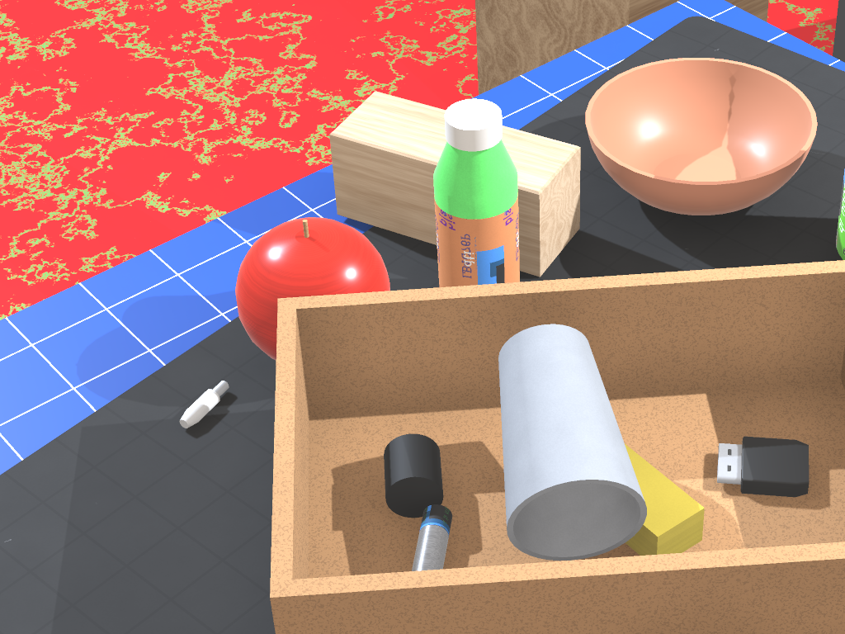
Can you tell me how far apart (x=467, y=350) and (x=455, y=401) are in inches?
1.41

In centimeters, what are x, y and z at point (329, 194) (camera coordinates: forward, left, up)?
(110.5, 5.7, 7.6)

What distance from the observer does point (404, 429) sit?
93.0cm

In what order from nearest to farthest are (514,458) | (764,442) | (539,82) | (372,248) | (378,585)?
(378,585) < (514,458) < (764,442) < (372,248) < (539,82)

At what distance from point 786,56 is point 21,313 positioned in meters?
0.531

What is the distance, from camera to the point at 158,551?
0.877 metres

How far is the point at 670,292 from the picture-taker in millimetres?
902

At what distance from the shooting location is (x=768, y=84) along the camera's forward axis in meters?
1.095

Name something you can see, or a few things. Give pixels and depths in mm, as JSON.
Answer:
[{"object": "bottle", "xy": [476, 199], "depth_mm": 939}, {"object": "plug", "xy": [765, 466], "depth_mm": 882}]

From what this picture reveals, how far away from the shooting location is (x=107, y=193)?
2.565 metres

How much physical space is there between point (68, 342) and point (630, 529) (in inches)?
13.99

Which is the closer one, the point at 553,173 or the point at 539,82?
the point at 553,173

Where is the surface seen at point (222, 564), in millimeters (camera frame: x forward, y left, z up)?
(868, 97, -120)

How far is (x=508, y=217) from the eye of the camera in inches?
37.62

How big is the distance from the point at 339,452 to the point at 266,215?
22.3 centimetres

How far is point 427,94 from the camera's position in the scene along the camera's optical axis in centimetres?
272.5

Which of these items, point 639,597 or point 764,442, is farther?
point 764,442

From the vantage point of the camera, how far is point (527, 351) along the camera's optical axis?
85.8 cm
